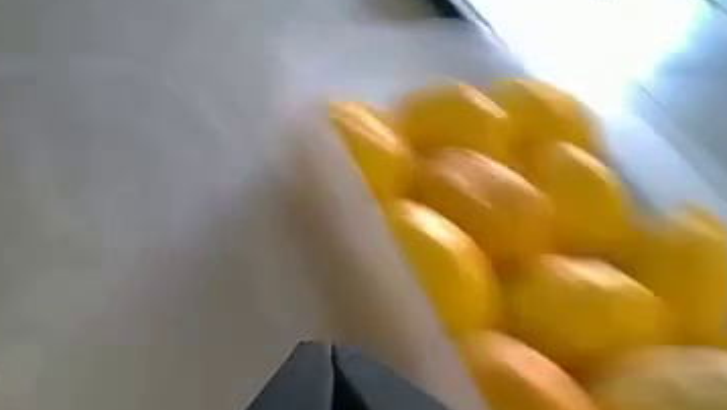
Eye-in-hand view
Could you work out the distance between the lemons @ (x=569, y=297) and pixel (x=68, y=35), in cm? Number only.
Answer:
32.0
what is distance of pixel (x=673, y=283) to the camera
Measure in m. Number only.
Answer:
0.296
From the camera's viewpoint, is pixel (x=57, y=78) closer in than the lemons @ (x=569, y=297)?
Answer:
no
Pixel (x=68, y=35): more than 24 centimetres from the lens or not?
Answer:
yes
